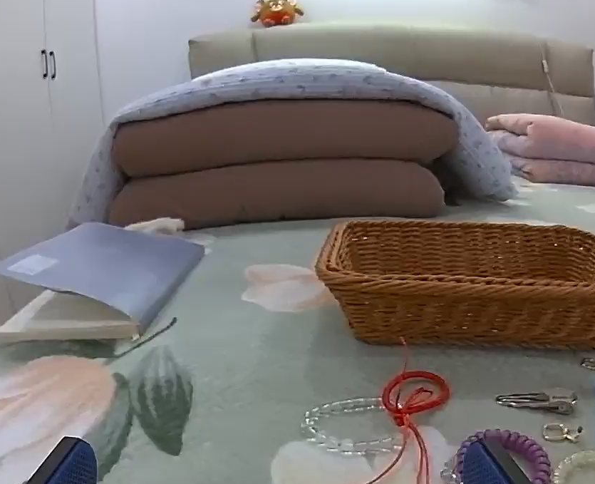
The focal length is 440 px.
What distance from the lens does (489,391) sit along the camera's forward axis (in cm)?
26.1

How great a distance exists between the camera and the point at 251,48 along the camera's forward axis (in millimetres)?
1754

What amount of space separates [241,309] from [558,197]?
952mm

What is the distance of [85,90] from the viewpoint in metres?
1.823

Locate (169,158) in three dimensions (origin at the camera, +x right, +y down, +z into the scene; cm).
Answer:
(-22.6, -15.4, 75.8)

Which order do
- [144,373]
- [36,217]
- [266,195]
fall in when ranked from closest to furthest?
1. [144,373]
2. [266,195]
3. [36,217]

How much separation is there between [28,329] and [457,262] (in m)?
0.452

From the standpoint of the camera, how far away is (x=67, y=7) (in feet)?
5.280

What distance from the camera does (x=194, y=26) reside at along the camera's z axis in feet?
6.261

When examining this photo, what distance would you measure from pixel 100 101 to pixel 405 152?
69.53 inches

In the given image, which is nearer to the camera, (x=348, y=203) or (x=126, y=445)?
(x=126, y=445)

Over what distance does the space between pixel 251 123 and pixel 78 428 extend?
0.605m

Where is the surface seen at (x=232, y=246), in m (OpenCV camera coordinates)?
(-0.094, 0.007, 0.639)

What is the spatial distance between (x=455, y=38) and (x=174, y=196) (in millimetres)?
1544

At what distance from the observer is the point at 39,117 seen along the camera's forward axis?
1.460 meters

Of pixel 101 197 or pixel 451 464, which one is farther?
pixel 101 197

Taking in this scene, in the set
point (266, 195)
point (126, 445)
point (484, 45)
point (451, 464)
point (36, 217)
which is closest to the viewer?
point (451, 464)

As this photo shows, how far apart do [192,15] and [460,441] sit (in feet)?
7.079

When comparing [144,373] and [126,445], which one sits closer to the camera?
[126,445]

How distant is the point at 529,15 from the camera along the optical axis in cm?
178.4

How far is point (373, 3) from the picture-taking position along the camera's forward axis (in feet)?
6.066

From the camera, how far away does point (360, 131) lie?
0.767m

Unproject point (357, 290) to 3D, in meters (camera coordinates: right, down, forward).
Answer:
(0.041, 0.032, 0.296)
